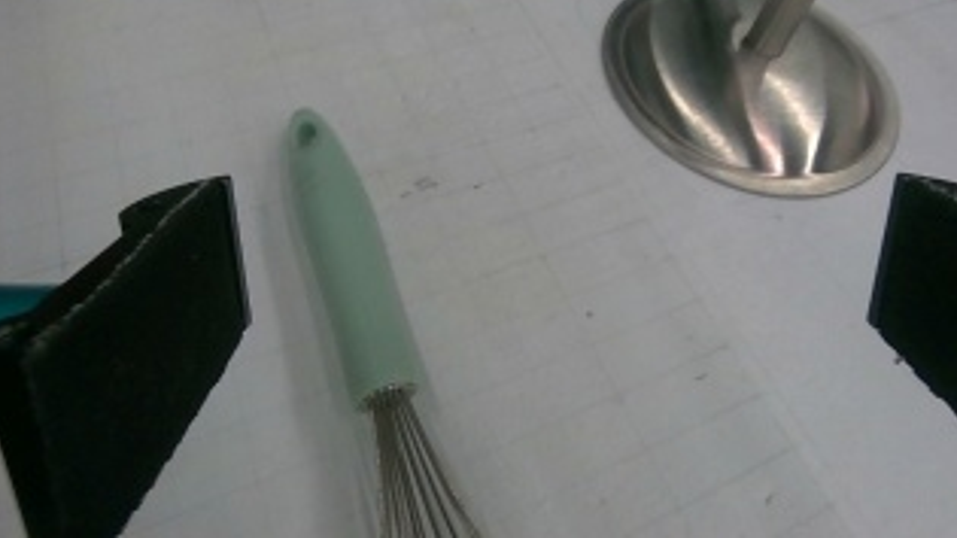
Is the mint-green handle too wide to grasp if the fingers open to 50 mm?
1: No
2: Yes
1: No
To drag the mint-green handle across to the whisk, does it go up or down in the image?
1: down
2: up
1: down
